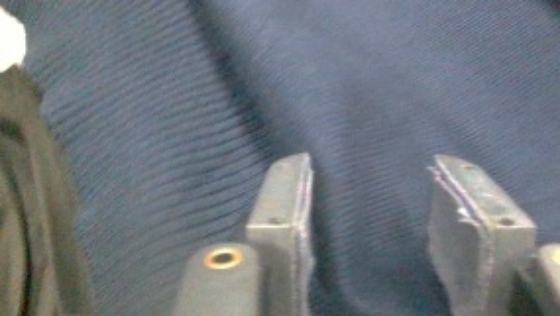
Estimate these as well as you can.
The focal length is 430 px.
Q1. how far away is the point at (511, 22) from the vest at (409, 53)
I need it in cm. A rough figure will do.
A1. Around 5 cm, point to point.

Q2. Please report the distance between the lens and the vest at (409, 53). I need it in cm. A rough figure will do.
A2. Roughly 18 cm.

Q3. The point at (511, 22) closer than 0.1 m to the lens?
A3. no

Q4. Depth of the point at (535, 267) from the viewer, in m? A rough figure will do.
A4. Close to 0.06 m.

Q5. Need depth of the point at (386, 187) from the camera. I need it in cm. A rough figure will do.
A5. The point at (386, 187) sits about 15 cm away.

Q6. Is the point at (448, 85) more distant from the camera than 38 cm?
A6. no

